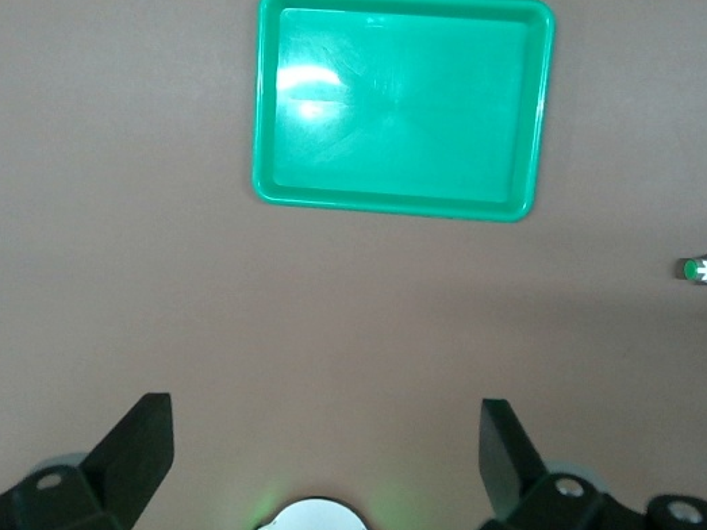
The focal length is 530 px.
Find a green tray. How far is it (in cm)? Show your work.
Pixel: (402, 98)
Endpoints: (257, 94), (543, 111)
Size in pixels = √((543 - 257)² + (111 - 94)²) = 287 px
Real size ≈ 33.4 cm
Distance from the camera = focal length · real size / size in pixels = 530 · 33.4 / 287 = 61.7 cm
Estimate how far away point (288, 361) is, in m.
0.696
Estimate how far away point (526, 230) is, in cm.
65.2
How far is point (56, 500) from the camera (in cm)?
9.9
